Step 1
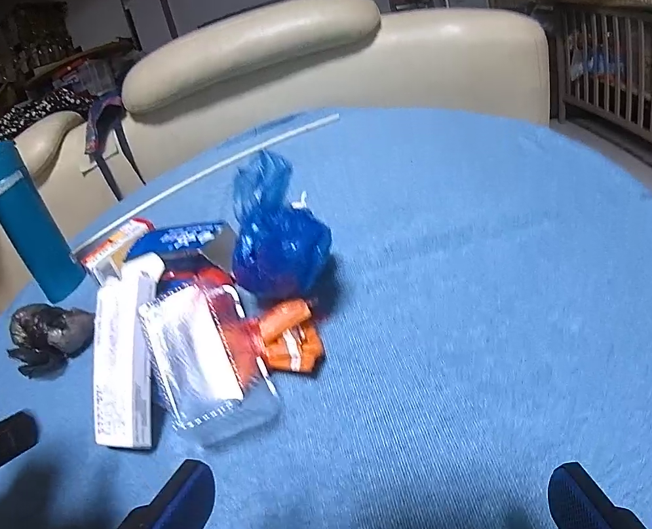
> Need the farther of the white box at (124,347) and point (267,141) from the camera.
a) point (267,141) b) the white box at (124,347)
a)
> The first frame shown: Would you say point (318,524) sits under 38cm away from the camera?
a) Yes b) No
a)
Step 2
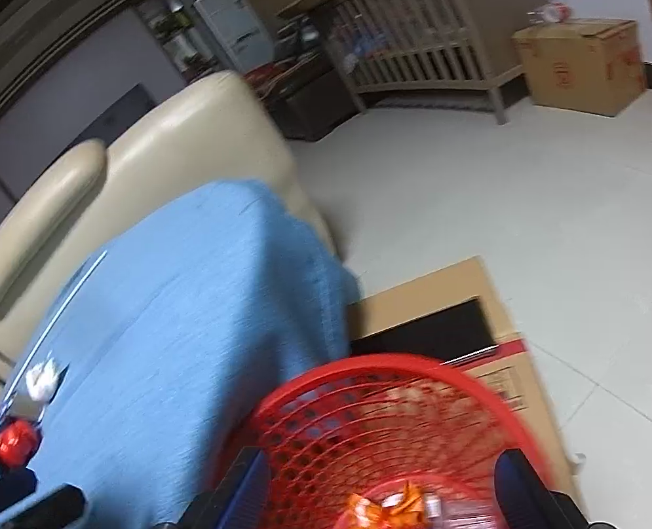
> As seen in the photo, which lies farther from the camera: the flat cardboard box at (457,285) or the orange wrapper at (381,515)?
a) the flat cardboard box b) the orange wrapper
a)
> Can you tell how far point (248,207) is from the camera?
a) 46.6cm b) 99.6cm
a)
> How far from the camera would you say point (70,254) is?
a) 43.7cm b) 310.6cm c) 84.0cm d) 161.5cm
c)
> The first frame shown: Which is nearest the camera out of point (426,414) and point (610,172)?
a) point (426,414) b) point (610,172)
a)
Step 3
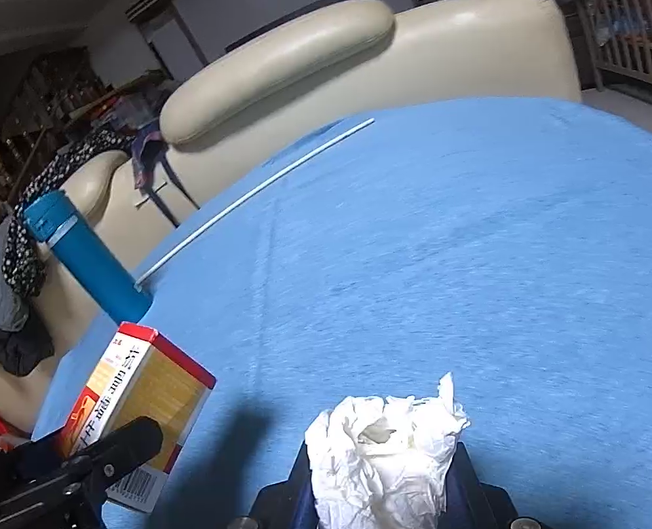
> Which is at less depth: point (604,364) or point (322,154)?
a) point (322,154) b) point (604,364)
b)
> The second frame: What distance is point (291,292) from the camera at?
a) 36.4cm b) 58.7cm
a)
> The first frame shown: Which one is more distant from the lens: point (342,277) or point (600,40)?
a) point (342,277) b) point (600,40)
b)
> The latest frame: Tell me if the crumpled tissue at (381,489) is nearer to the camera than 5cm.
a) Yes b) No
b)
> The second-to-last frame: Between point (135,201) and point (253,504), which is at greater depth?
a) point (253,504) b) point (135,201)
b)
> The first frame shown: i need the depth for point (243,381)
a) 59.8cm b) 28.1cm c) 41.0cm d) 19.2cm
d)
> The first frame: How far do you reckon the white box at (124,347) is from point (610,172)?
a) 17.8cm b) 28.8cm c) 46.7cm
c)
